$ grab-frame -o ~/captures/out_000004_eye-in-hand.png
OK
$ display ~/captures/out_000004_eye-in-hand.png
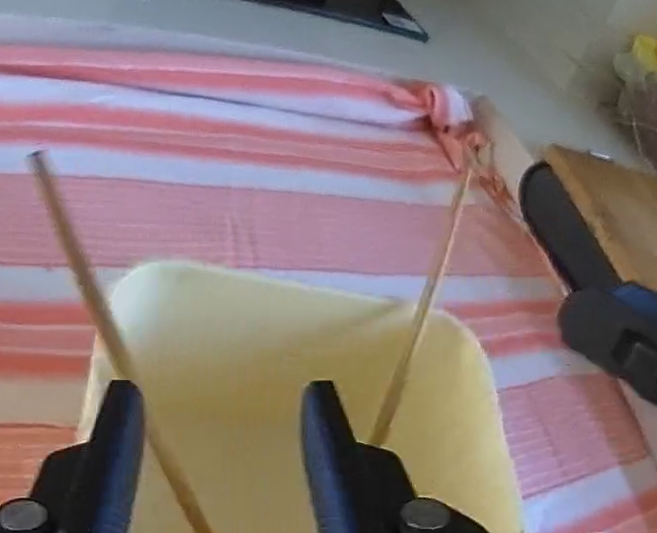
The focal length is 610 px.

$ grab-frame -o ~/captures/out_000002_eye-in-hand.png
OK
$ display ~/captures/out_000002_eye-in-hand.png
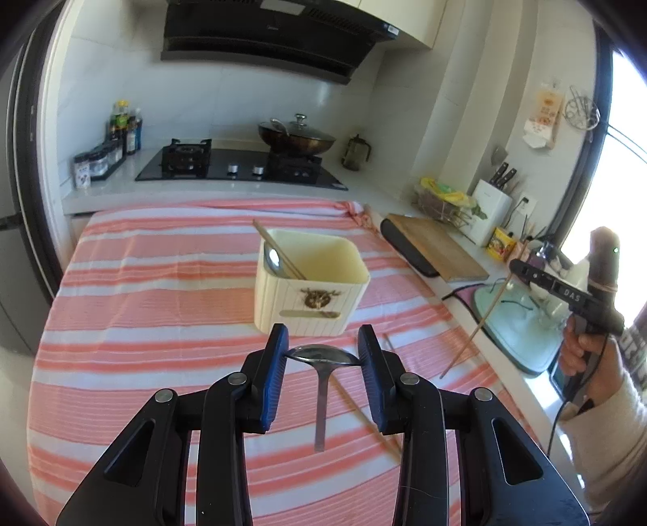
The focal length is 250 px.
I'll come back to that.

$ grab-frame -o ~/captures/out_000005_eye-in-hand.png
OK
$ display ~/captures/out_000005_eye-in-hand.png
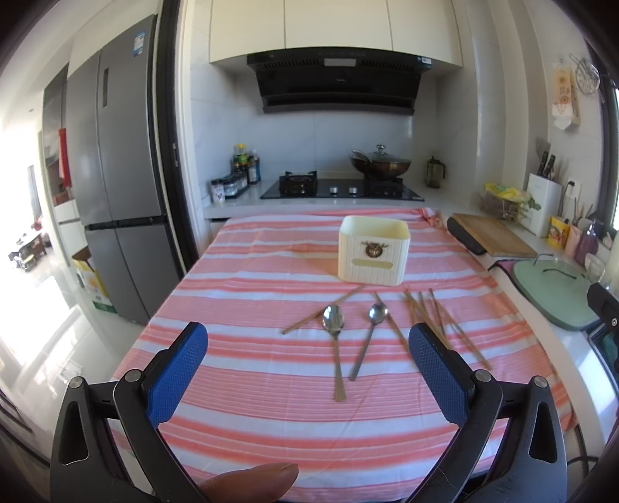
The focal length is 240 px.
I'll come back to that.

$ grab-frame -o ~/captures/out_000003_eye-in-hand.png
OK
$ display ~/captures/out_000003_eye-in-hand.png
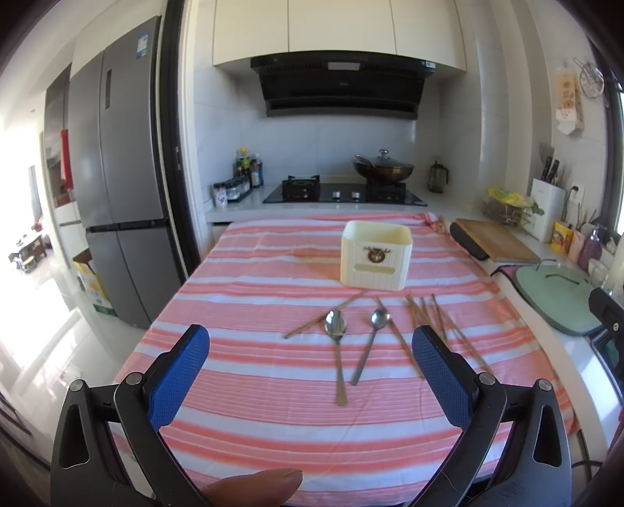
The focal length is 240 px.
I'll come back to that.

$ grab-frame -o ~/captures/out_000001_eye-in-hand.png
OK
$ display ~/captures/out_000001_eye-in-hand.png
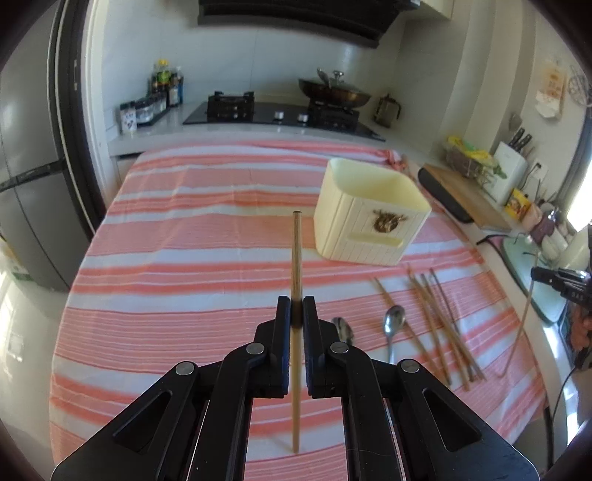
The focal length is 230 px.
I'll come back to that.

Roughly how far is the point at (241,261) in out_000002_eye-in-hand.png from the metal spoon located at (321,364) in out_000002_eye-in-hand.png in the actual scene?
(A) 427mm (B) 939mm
A
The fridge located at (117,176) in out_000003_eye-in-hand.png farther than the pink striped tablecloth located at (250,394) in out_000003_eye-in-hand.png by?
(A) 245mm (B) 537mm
B
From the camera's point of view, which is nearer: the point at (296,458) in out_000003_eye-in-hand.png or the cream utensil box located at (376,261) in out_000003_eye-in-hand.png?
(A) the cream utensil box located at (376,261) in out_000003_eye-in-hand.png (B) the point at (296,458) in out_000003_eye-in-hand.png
B
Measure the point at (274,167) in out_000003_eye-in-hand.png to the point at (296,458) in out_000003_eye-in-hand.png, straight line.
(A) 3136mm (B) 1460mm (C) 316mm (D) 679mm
B
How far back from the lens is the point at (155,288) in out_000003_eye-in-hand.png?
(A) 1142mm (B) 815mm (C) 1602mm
A
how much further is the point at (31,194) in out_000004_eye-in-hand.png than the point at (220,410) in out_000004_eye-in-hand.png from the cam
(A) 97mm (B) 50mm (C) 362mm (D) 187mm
A
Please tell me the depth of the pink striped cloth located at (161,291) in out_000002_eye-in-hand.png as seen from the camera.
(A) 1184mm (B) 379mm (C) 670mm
B
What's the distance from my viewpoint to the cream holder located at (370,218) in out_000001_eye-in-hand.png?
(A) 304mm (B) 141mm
A
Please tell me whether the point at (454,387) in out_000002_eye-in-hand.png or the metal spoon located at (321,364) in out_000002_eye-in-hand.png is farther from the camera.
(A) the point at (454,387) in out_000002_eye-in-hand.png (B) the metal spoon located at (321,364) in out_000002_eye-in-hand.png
A
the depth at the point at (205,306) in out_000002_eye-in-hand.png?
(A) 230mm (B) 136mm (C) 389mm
C
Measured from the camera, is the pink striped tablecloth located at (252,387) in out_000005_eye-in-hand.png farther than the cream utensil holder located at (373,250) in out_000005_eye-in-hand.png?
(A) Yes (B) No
B
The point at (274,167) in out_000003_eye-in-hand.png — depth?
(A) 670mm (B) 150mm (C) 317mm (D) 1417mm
D
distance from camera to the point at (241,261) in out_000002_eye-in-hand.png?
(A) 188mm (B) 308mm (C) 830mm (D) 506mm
D
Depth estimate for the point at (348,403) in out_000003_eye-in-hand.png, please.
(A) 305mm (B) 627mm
A
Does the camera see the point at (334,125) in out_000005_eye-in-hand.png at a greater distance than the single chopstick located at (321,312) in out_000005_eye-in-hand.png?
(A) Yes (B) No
A
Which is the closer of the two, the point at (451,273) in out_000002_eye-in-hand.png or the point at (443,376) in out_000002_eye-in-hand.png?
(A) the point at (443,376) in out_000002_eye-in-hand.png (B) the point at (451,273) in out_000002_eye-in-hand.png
A
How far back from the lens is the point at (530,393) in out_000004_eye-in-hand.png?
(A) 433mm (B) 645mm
A
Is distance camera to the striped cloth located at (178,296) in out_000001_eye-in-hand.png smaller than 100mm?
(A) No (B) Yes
A
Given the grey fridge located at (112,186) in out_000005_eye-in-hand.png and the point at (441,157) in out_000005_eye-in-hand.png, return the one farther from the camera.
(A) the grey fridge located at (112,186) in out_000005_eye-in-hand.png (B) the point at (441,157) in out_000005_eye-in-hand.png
B
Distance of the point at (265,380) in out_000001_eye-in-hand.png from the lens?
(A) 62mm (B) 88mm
A
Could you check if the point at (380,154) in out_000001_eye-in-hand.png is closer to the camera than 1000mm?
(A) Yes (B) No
A
